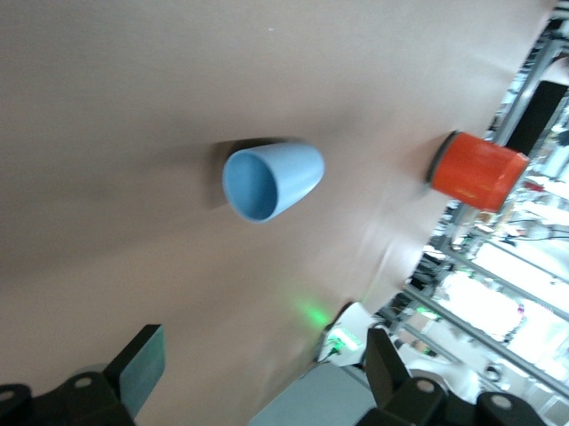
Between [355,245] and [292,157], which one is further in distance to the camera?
[355,245]

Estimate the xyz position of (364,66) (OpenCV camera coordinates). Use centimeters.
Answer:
(10.8, -21.0, 47.7)

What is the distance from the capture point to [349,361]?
38.47 inches

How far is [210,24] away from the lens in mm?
281

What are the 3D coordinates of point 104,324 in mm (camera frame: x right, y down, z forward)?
(-188, 111, 352)

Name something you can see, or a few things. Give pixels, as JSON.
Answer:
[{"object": "cup", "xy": [271, 182]}]

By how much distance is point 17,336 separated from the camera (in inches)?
11.33

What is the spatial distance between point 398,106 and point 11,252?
0.592 metres

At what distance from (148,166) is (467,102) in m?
0.906

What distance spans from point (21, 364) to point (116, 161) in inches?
8.01

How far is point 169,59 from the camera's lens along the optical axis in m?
0.270

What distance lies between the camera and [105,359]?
37.8cm

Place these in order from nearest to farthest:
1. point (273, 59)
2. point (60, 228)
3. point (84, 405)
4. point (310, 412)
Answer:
1. point (84, 405)
2. point (60, 228)
3. point (273, 59)
4. point (310, 412)

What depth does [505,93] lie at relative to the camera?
3.989 ft

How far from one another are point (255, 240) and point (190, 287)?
0.362 ft

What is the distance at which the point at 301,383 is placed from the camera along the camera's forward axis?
100.0 cm

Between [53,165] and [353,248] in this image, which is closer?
[53,165]

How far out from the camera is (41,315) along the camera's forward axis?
294 millimetres
